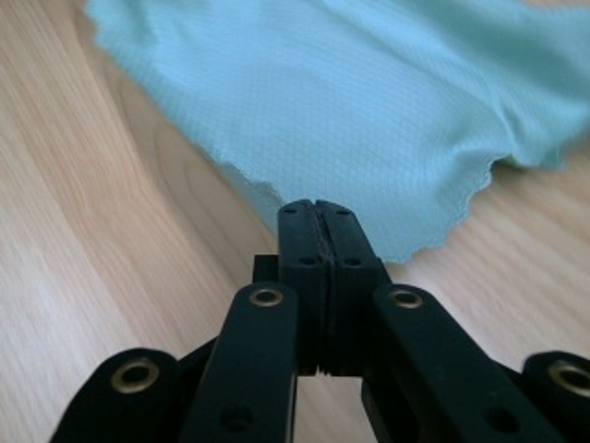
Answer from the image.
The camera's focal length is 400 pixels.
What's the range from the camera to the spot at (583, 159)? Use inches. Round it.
7 inches.

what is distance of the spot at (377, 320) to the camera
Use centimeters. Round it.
7 centimeters.

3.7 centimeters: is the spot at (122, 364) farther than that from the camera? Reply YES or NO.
YES.

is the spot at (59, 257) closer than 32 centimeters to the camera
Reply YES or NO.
YES.

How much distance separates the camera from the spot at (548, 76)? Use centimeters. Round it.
18 centimeters.

